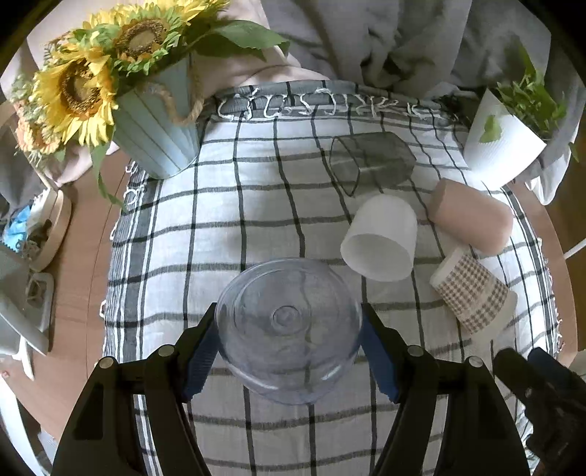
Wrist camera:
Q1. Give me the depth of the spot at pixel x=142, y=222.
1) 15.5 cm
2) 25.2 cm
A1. 2

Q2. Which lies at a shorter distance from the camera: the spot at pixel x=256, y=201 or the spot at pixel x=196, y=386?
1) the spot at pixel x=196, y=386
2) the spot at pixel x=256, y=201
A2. 1

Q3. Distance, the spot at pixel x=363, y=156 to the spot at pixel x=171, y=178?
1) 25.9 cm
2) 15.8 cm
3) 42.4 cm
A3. 1

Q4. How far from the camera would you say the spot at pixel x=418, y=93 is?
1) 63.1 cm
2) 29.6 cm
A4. 2

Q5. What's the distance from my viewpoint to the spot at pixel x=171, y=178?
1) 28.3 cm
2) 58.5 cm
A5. 1

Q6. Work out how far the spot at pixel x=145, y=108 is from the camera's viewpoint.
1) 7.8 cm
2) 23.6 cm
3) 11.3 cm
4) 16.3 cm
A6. 4

